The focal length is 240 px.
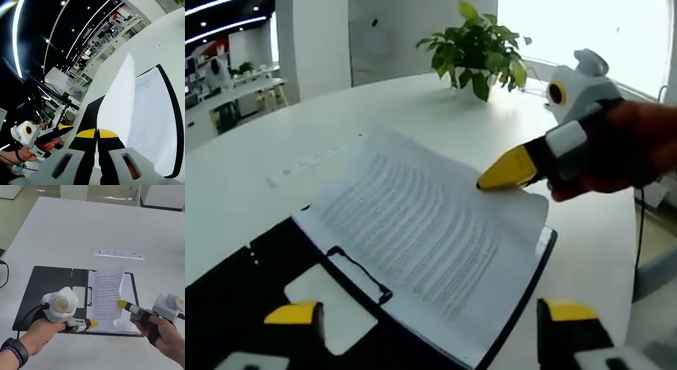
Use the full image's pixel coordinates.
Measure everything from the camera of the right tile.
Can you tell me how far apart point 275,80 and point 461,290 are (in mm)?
2608

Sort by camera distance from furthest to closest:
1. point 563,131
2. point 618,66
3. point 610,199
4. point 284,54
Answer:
point 284,54, point 618,66, point 610,199, point 563,131

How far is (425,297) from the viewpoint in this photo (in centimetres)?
21.7

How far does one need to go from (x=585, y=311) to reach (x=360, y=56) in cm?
379.6

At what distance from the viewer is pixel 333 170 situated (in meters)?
0.427

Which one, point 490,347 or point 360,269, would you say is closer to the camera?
point 490,347

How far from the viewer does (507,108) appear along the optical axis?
814mm

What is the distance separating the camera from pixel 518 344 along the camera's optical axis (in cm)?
18.0

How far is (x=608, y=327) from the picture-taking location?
17.7cm

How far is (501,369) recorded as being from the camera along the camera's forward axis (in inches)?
6.34

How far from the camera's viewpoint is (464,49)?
0.731m

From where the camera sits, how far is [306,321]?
0.257 feet

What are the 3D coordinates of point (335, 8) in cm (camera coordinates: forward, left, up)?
(208.9, 111.0, 206.2)

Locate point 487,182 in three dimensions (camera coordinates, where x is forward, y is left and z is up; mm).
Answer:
(189, -45, 2)

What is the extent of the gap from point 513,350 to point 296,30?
2921 mm

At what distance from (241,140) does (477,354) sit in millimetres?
820

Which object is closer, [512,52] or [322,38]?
[512,52]
